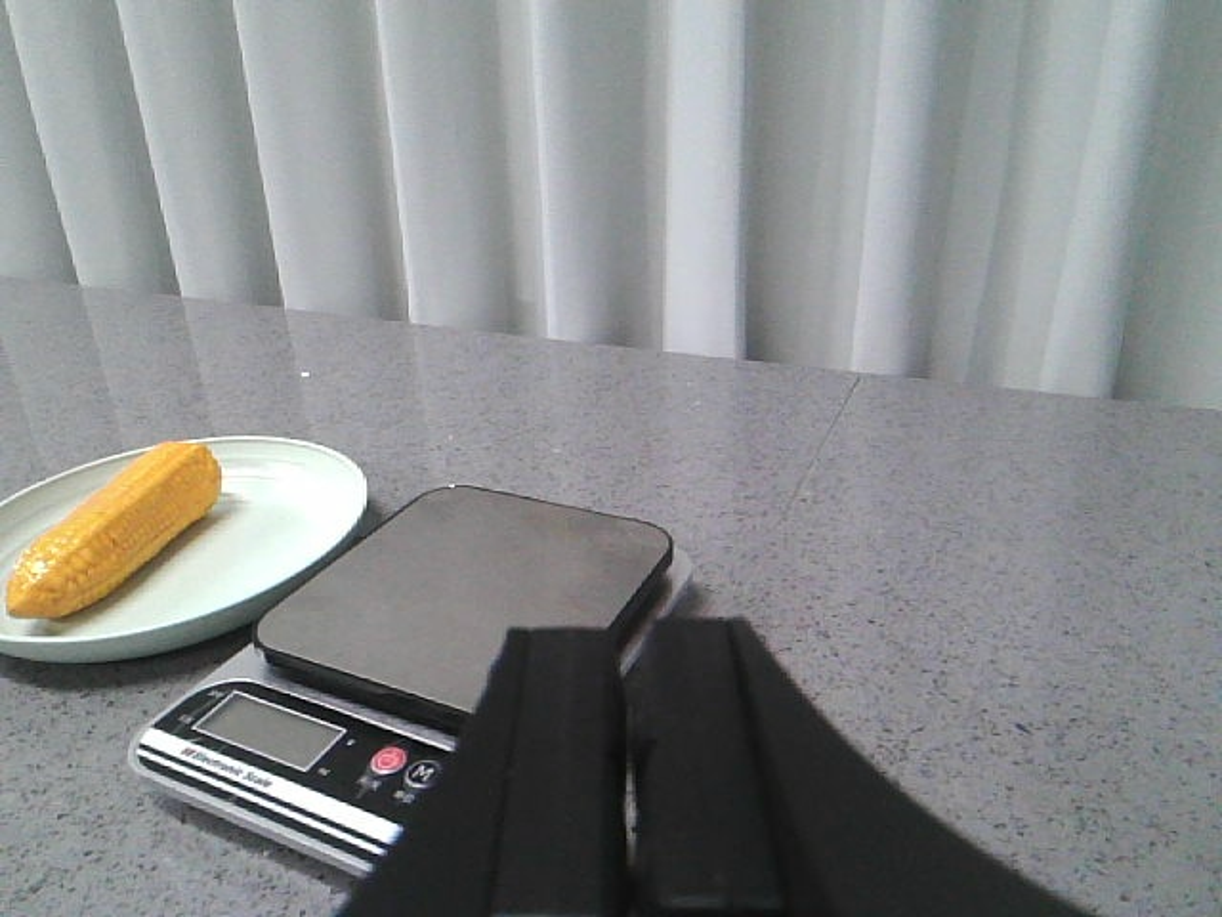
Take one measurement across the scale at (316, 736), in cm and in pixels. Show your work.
Real size ≈ 20.0 cm
Edge pixels: (220, 817), (608, 516)
Size in the image = √((608 - 220)² + (817 - 516)²) = 491 px
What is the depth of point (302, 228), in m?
0.879
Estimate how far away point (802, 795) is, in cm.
7.3
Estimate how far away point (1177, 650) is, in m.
0.401
